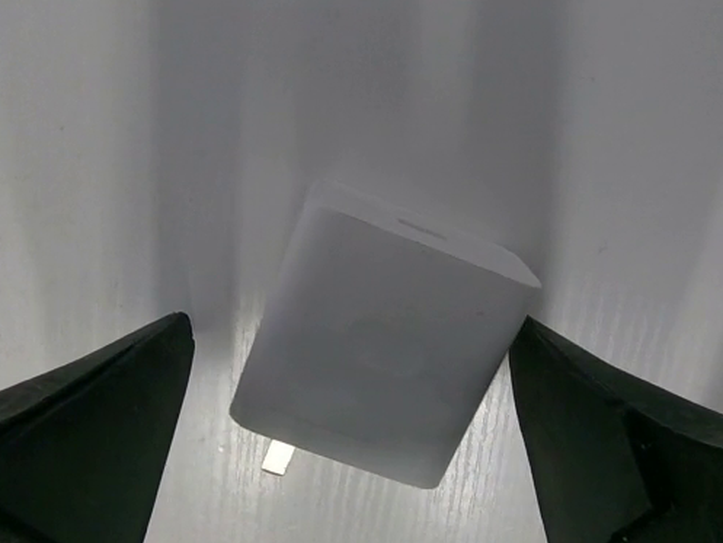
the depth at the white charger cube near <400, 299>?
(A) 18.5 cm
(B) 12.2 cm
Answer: (B)
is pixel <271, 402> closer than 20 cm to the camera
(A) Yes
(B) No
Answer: (A)
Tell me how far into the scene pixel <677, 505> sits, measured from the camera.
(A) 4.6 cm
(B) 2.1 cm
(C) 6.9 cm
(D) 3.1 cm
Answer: (C)
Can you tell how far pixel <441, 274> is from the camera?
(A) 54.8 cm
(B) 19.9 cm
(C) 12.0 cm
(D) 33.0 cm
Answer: (C)
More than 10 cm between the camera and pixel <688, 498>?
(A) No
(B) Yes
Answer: (A)
